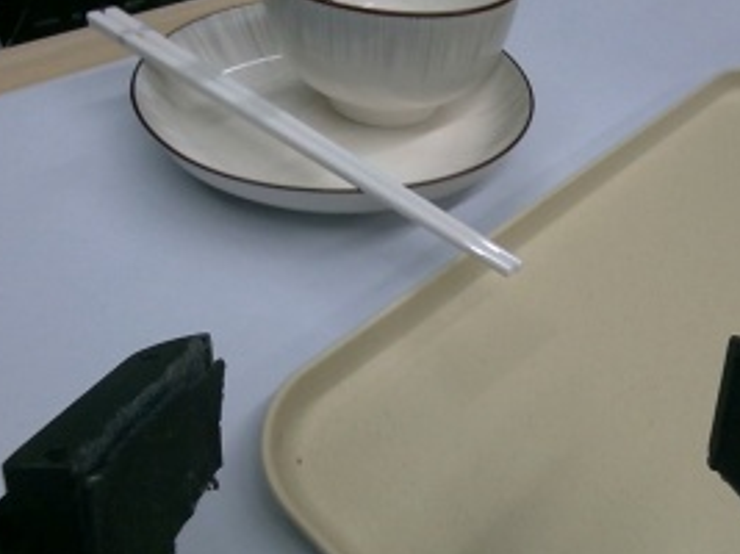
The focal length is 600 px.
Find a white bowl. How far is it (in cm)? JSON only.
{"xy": [389, 54], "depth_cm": 23.8}
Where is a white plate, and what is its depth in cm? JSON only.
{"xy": [439, 153], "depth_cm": 28.6}
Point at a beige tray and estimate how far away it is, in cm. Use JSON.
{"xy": [483, 447], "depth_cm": 19.3}
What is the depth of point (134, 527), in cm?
7.0
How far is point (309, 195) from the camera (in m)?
0.222
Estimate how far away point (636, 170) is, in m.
0.302
